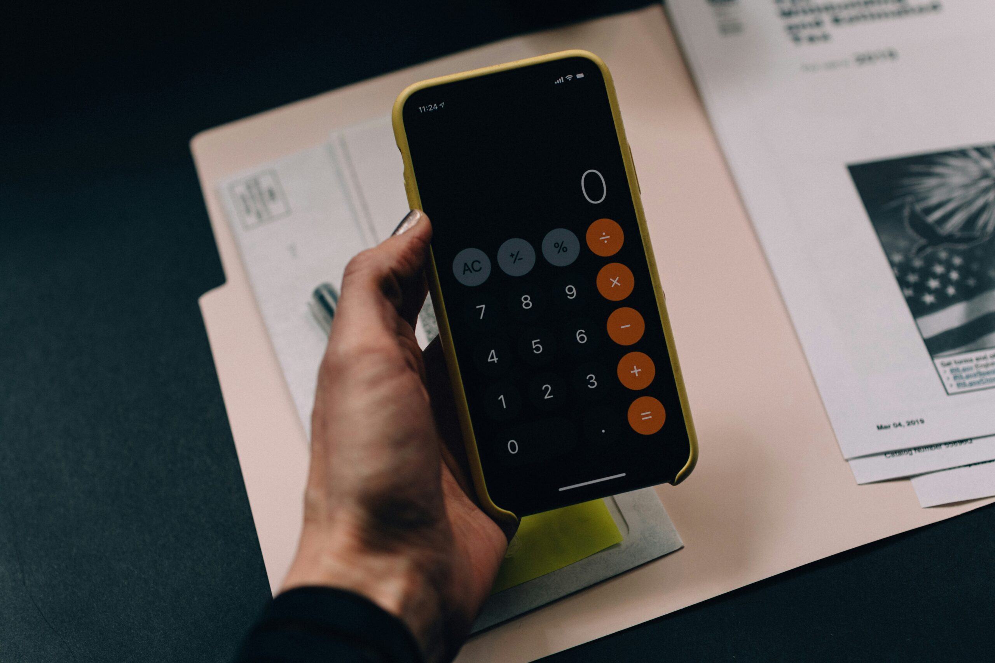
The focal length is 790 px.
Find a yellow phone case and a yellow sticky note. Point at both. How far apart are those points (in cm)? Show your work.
Yellow phone case: pixel (435, 276), depth ≈ 25.3 cm
Yellow sticky note: pixel (556, 542), depth ≈ 27.8 cm
Gap across the image ≈ 10.1 cm
Depth gap = 27.8 - 25.3 = 2.5 cm
Distance = √(gap across the image² + depth gap²) = √(10.1² + 2.5²) = 10.4 cm
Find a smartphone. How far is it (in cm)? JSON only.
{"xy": [544, 285], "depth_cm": 25.7}
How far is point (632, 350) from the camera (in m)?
0.257
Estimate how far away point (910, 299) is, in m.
0.307
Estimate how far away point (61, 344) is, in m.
0.342
